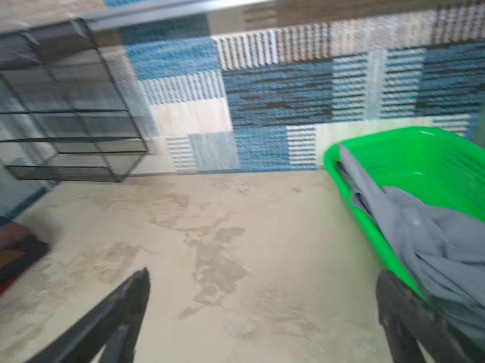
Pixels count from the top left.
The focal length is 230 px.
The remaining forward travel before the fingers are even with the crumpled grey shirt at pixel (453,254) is 13.9 cm.
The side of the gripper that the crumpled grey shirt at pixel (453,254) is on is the right.
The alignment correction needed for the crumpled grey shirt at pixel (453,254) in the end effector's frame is 23.8 cm to the right and 14.3 cm down.
